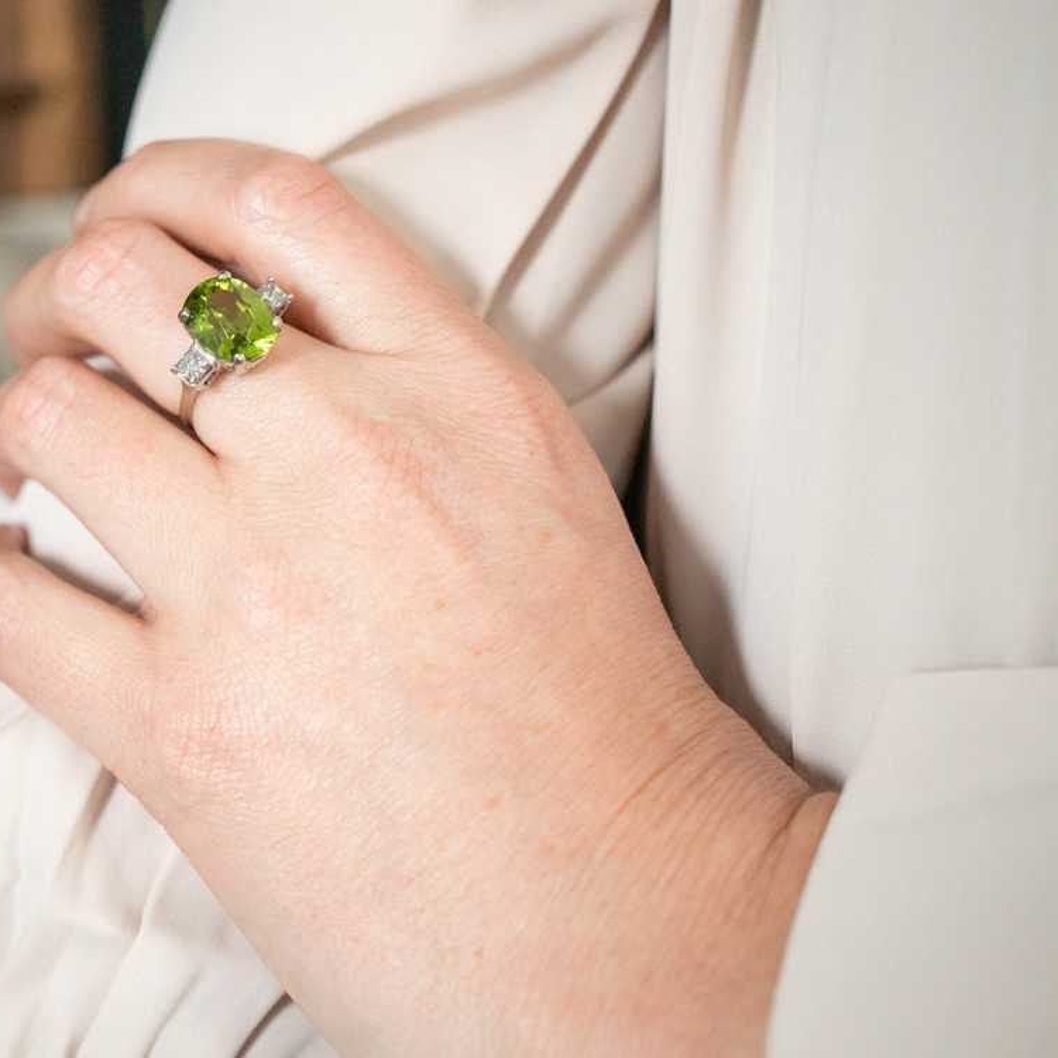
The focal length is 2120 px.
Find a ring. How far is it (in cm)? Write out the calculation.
Location: (226, 332)
Opposite edges: (178, 416), (265, 280)
Apparent span = √((265 − 178)² + (416 − 280)²) = 161 px
True span ≈ 1.9 cm
Depth = focal length × true span ÷ apparent span = 2120 × 1.9 ÷ 161 = 25.0 cm
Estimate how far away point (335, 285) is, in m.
0.254
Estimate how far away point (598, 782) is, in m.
0.234
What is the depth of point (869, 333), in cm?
24.5
